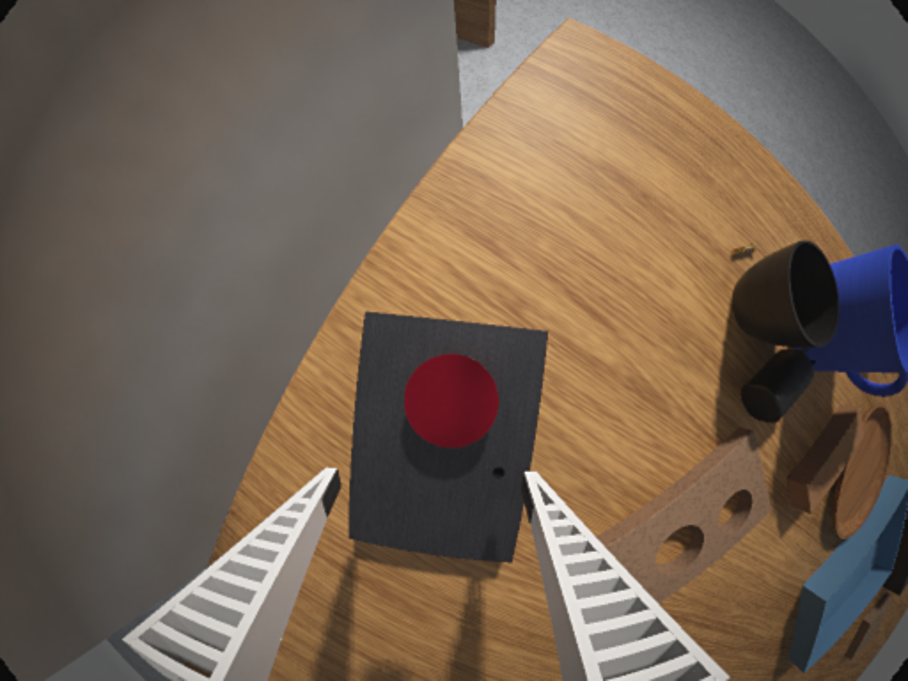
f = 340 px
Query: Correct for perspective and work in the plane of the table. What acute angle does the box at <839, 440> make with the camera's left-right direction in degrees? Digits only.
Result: 31
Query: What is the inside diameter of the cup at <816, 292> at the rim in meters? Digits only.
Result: 0.057
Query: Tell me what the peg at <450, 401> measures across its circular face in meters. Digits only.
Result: 0.040
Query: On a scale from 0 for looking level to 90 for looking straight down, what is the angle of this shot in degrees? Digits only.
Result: 86
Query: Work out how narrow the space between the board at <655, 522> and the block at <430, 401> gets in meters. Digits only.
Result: 0.054
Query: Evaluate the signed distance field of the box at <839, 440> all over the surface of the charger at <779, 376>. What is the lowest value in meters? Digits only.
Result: 0.076
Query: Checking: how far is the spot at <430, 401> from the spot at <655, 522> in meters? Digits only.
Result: 0.151
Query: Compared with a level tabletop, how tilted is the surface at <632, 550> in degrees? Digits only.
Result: 0
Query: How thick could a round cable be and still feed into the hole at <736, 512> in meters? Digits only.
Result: 0.033
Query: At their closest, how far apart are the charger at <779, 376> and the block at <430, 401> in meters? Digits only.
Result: 0.142
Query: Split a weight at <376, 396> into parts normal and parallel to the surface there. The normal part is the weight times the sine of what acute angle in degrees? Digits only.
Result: 90
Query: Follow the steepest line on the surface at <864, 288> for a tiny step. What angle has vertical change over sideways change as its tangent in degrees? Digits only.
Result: 90
